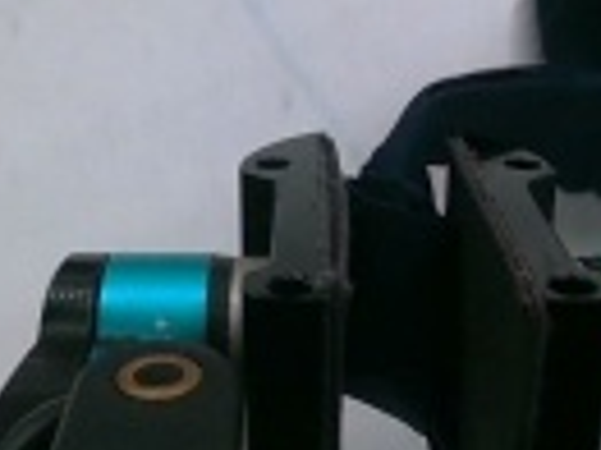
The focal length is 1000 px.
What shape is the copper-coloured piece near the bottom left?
A round ring

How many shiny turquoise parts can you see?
One

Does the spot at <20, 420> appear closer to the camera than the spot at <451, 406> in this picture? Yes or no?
yes

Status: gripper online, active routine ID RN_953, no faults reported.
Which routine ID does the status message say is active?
The active routine ID is RN_953.

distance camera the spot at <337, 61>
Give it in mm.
Roughly 200 millimetres.

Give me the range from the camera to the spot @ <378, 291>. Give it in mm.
Its depth is about 103 millimetres.

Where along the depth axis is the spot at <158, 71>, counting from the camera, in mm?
Its depth is about 201 millimetres.

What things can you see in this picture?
Black gripper jaws, a turquoise part, a copper-coloured piece, a dark navy object, a pale surface

